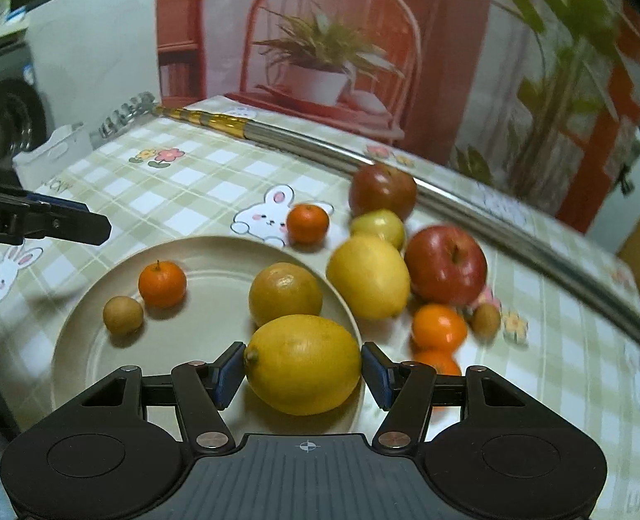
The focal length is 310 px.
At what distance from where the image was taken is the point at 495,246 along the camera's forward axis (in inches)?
12.28

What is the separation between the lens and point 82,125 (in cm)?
89.7

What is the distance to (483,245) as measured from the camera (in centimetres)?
31.1

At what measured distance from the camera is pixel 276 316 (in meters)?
0.18

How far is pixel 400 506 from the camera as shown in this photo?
36 mm

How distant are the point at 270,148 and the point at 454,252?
29.8 centimetres

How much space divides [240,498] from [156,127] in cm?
56.4

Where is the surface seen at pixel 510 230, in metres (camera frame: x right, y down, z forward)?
(0.211, -0.035, 0.296)

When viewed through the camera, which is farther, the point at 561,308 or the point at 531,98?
the point at 531,98

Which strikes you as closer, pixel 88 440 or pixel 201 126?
pixel 88 440

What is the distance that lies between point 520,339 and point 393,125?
548mm

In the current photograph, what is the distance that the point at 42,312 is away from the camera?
0.606 ft

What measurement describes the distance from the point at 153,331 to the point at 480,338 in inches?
9.87

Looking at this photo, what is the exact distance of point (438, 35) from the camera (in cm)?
45.7

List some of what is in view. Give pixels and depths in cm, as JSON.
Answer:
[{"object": "dark red apple", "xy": [383, 190], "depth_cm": 27.0}, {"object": "white box", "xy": [53, 153], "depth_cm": 77.6}, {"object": "large lemon", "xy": [303, 364], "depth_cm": 12.4}, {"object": "small brown fruit", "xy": [122, 314], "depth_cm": 17.1}, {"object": "greenish apple", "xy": [379, 227], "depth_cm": 24.1}, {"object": "yellow-orange citrus", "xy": [285, 295], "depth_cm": 17.9}]

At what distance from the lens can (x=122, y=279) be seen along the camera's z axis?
0.20 metres

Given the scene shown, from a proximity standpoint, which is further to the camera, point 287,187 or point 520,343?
point 287,187

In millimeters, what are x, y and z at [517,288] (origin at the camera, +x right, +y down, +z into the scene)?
(201, 26, 269)
